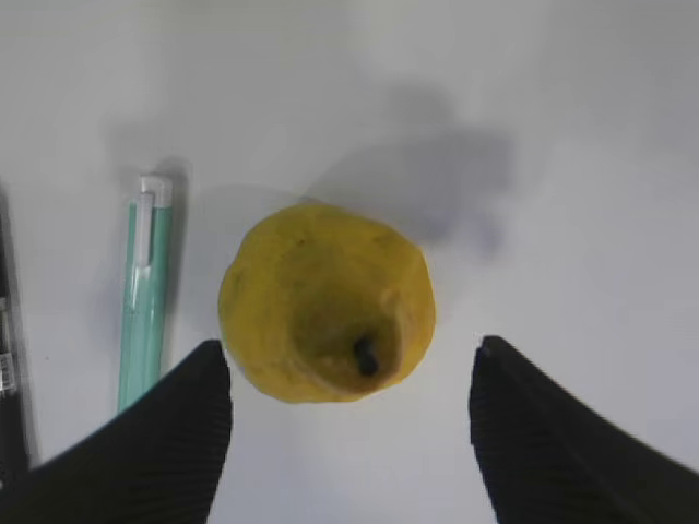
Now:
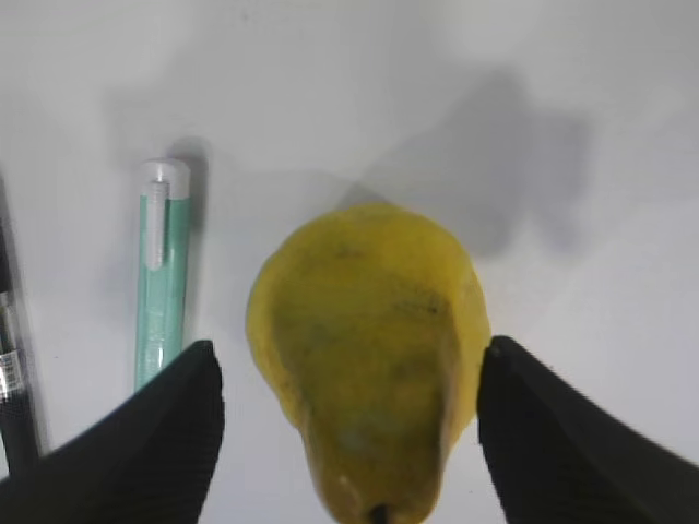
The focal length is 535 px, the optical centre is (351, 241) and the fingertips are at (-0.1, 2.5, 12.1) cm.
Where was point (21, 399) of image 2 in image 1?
[12, 398]
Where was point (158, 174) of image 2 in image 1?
[144, 187]
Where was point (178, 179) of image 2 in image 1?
[162, 190]
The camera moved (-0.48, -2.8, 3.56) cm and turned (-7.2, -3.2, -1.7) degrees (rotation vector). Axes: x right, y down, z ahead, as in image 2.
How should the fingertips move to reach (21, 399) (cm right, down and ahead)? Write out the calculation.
In image 1: (12, 398)
Lens distortion: small
Without the rotation = (12, 398) rotated by (7.2, 3.2, 1.7) degrees = (57, 314)
Shift in y = 314 - 399 = -85 px
Pixels from centre = 314 - 241 = 73 px
Depth = (focal length · move down - pixels from centre · move ahead) / shift = (535 · (-2.8) - 73 · 3.56) / (-85) = (-1498 - 259.88) / (-85) = -1757.88 / (-85) = 20.7 cm
Right of the camera ≈ -12.6 cm
Down from the camera ≈ 6.1 cm
From the fingertips = (right, down, depth) - fingertips = (-12.6, 6.1, 20.7) - (-0.1, 2.5, 12.1) = (-12.5, 3.6, 8.6) cm
Would the fingertips close on that exact spot? no
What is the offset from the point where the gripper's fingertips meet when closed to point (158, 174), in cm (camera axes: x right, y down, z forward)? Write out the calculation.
In image 1: (144, 187)
Lens distortion: small
Without the rotation = (144, 187) rotated by (7.2, 3.2, 1.7) degrees = (176, 114)
Shift in y = 114 - 174 = -60 px
Pixels from centre = 114 - 241 = -127 px
Depth = (focal length · move down - pixels from centre · move ahead) / shift = (535 · (-2.8) - (-127) · 3.56) / (-60) = (-1498 - (-452.12)) / (-60) = -1045.88 / (-60) = 17.4 cm
Right of the camera = (x - centre x) · depth / focal length = (158 - 351) · 17.4 / 535 = -6.3 cm
Down from the camera = (y - centre y) · depth / focal length = (174 - 241) · 17.4 / 535 = -2.2 cm
From the fingertips = (right, down, depth) - fingertips = (-6.3, -2.2, 17.4) - (-0.1, 2.5, 12.1) = (-6.2, -4.7, 5.3) cm
Would the fingertips close on that exact spot? no
